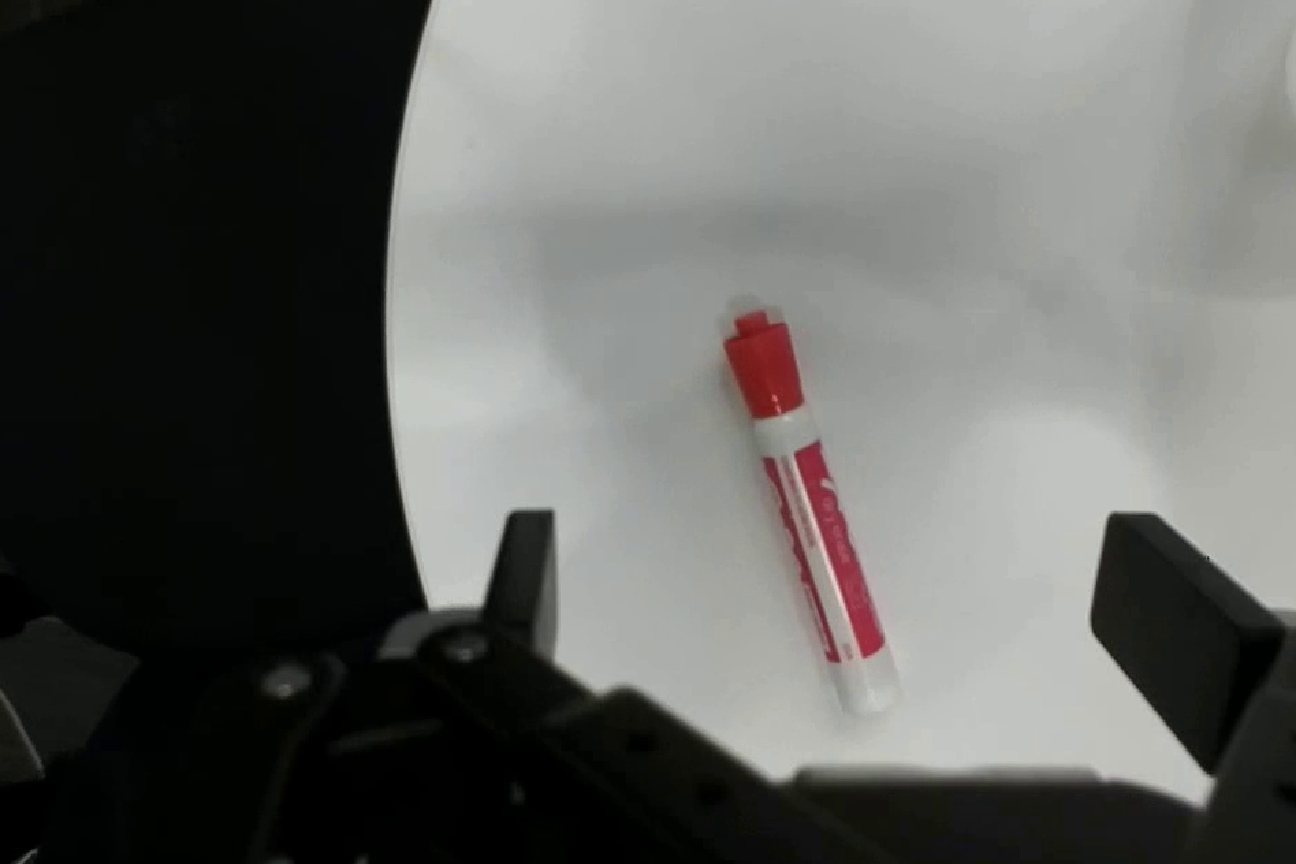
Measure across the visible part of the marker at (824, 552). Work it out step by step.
Actual size: about 12.2 cm
Edges: (748, 314), (875, 711)
Size in the image = sqrt((875 - 748)^2 + (711 - 314)^2) = 417 px
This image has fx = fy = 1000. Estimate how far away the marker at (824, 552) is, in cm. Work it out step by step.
Depth = focal length * actual size / size in the image = 1000 * 12.2 / 417 = 29.3 cm
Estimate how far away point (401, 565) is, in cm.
63.2
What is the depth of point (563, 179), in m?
0.291
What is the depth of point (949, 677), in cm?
30.1
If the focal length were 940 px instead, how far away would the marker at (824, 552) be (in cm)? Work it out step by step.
Depth = focal length * actual size / size in the image = 940 * 12.2 / 417 = 27.5 cm
